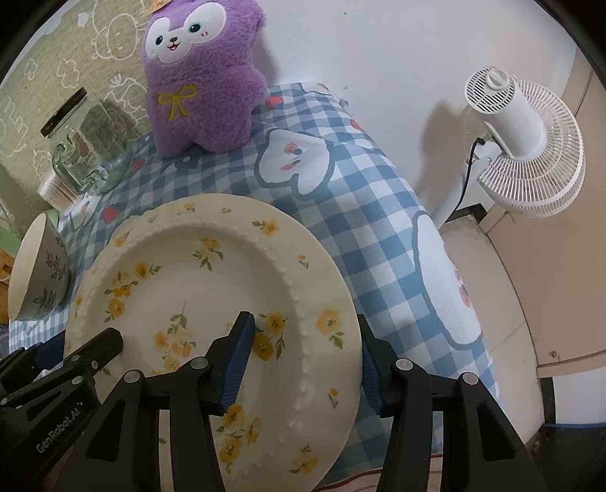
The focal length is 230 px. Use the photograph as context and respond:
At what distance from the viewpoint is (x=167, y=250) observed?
0.461 feet

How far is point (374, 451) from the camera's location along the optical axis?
0.323 ft

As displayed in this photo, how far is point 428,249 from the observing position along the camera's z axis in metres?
0.143

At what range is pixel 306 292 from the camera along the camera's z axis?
106mm

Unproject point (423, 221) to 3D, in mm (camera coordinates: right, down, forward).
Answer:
(88, -27, 150)

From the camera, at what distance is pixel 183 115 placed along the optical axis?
0.163 meters

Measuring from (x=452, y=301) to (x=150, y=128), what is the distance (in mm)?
405

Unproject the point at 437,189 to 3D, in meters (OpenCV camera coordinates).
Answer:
(0.448, -0.234, 0.648)

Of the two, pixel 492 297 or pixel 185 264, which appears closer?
pixel 185 264

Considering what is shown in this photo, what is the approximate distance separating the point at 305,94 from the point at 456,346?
12.04 inches

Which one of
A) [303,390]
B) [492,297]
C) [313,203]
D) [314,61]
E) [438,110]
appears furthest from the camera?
[492,297]

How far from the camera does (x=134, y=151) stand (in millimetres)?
233

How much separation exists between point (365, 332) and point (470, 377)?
51 millimetres

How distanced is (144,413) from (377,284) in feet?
0.457

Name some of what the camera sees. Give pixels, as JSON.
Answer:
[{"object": "white fan", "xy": [527, 140]}]

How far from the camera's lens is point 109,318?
124mm

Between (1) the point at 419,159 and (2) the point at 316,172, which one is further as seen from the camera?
(1) the point at 419,159

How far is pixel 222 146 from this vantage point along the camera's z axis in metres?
0.199
